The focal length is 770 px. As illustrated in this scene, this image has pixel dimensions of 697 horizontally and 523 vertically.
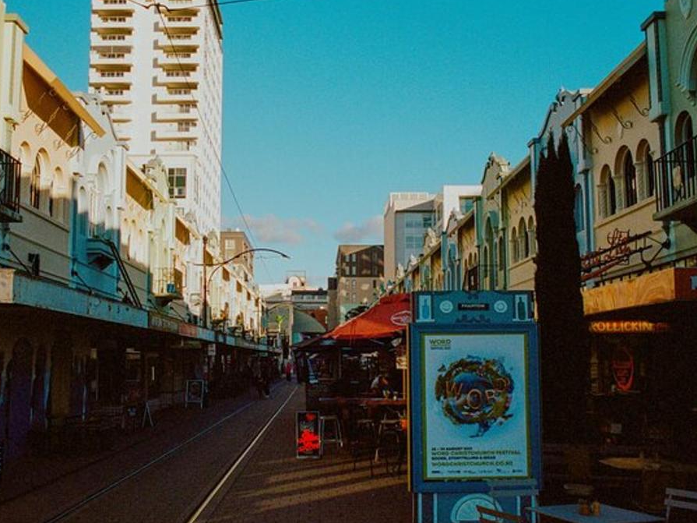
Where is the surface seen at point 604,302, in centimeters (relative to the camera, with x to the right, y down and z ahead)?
(419, 68, 1283)

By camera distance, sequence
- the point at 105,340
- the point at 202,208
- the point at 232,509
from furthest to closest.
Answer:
the point at 202,208 → the point at 105,340 → the point at 232,509

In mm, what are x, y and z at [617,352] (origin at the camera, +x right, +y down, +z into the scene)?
(6321, 2154, 18436)

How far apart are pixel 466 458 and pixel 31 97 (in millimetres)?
14095

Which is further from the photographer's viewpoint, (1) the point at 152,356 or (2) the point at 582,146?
(1) the point at 152,356

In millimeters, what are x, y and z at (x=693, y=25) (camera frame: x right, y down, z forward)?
(5991, -4103, 13794)

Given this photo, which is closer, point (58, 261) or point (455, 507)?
point (455, 507)

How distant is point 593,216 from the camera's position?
1891cm

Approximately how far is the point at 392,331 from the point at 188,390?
66.7ft

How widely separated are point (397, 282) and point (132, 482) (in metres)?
47.7

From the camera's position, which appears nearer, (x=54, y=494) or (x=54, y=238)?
(x=54, y=494)

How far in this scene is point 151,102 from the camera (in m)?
70.5

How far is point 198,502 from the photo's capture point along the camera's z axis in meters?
10.6

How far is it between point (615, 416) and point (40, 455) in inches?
490

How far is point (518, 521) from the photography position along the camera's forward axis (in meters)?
6.06

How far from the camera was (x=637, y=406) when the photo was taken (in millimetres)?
16735

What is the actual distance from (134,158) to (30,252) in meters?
46.0

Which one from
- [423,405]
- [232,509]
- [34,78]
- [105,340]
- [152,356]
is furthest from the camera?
[152,356]

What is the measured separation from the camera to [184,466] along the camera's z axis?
47.1 ft

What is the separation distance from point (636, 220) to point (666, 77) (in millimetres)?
3064

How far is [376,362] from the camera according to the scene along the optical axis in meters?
35.7

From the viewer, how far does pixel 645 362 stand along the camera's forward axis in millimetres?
17033

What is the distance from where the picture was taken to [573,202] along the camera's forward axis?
1395 cm
